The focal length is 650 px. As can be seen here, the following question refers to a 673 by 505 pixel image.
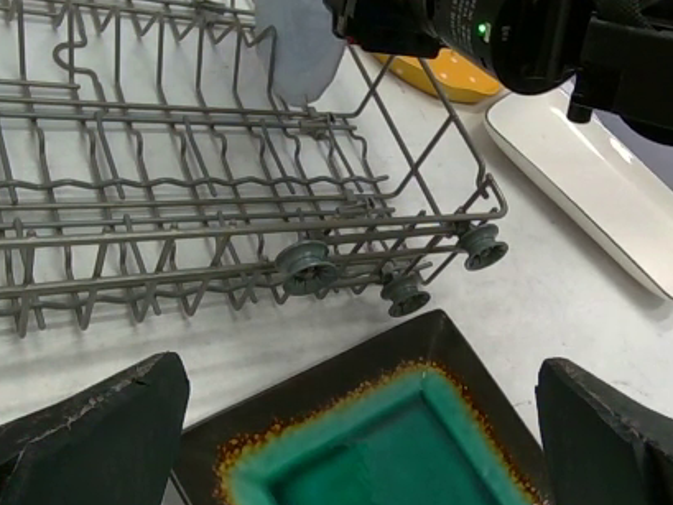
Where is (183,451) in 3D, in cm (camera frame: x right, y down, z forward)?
(-7.4, 9.7, 31.4)

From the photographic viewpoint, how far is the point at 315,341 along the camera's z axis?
40.7 centimetres

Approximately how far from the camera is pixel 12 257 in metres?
0.358

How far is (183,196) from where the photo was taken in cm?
43.0

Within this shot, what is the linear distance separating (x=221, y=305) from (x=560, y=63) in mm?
236

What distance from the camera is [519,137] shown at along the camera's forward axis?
2.066 ft

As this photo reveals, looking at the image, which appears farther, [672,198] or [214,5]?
[672,198]

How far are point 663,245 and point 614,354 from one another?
188 mm

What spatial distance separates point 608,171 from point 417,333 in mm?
372

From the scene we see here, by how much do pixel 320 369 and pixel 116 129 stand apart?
0.698 ft

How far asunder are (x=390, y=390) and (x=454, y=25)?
211 mm

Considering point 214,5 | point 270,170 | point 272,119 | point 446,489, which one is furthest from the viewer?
point 214,5

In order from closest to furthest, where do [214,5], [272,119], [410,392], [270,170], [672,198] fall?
[410,392], [270,170], [272,119], [214,5], [672,198]

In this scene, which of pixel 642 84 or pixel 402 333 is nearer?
pixel 642 84

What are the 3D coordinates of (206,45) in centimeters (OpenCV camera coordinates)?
(-10.2, -16.3, 53.0)

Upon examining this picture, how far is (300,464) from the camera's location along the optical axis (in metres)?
0.339

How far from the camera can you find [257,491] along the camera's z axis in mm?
321

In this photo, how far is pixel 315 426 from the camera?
35.4cm

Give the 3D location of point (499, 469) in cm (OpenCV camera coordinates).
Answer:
(10.1, 13.5, 38.7)

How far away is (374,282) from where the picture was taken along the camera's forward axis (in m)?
0.424

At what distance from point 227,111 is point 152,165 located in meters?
0.083

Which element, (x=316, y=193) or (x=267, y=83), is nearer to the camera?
(x=316, y=193)

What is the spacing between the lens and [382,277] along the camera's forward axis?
1.366 feet
